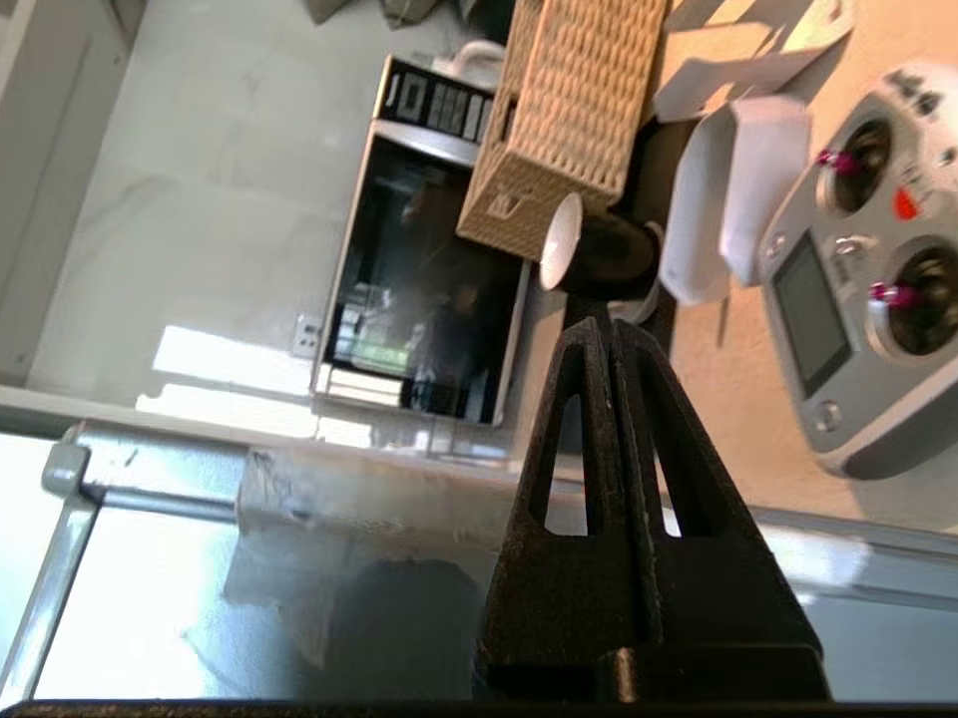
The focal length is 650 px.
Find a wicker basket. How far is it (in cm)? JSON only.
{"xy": [555, 151], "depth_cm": 68.7}
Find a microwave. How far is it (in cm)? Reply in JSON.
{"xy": [426, 302], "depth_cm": 98.8}
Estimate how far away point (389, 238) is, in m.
0.958
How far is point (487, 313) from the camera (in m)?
1.016
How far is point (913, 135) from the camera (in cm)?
29.3
